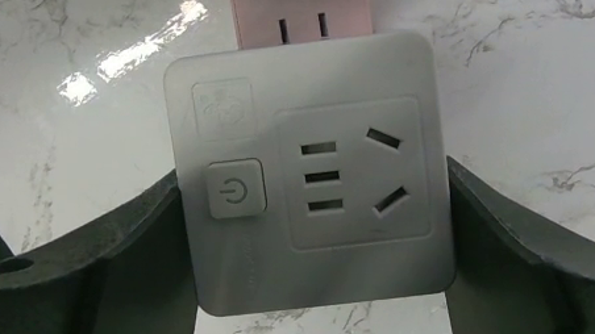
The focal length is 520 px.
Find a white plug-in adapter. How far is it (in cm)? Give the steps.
Location: (311, 166)
Edge pixels: (181, 189), (444, 159)
Span in the image = sqrt((444 - 181)^2 + (189 - 159)^2) = 265 px
True span: about 5.7 cm
Distance from the camera = focal length * true span / span in the image = 520 * 5.7 / 265 = 11.2 cm
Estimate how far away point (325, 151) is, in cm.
11.0
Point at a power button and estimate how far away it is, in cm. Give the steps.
Location: (234, 180)
Edge pixels: (208, 192), (263, 185)
Span in the image = sqrt((263 - 208)^2 + (192 - 185)^2) = 55 px
True span: about 1.2 cm
Distance from the camera = focal length * true span / span in the image = 520 * 1.2 / 55 = 11.3 cm
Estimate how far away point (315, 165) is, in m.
0.111
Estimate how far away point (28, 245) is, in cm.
20.4
